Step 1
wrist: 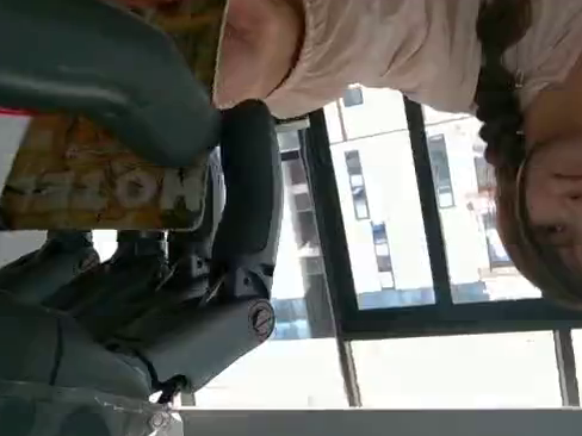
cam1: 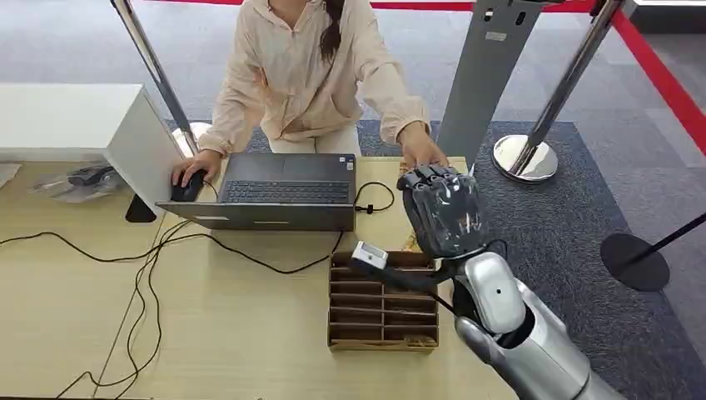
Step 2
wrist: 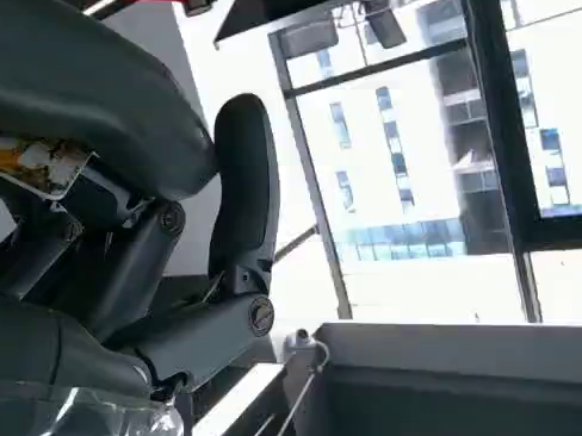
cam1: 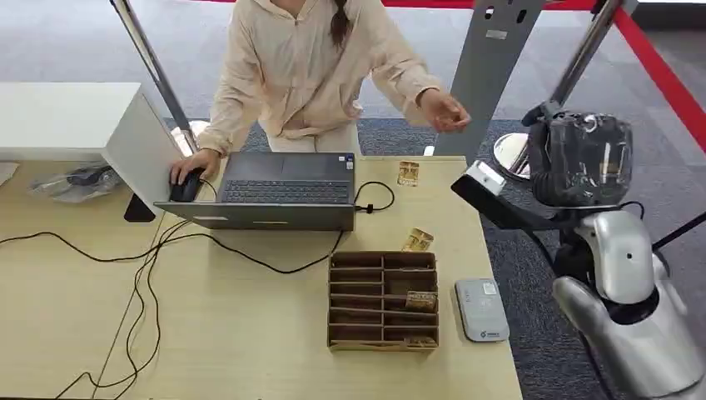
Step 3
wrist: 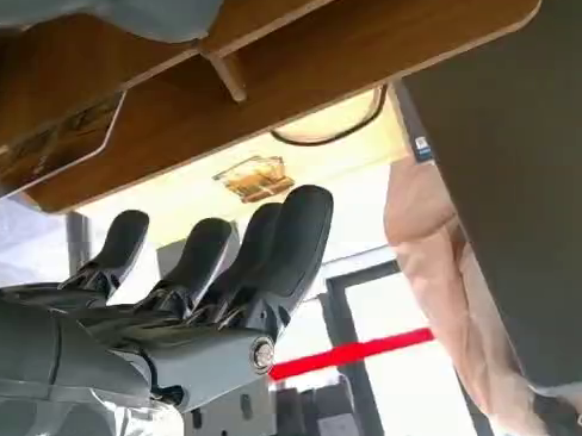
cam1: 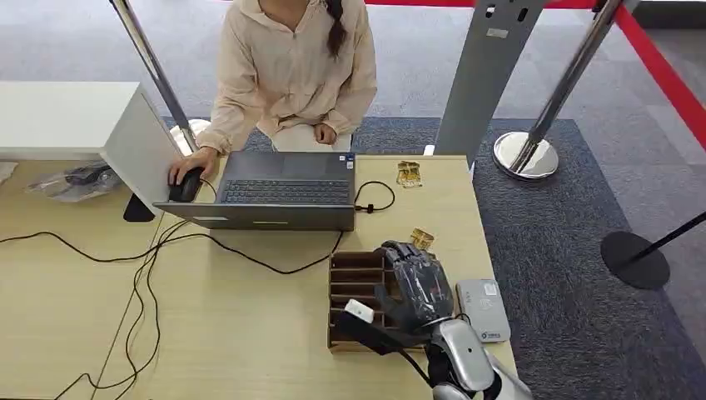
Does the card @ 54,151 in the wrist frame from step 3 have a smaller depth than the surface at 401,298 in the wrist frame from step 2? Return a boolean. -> True
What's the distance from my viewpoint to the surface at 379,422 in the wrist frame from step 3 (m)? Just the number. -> 3.2
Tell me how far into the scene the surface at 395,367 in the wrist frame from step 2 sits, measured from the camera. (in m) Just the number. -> 3.5
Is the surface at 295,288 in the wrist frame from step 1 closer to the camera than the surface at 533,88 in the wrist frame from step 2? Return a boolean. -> False
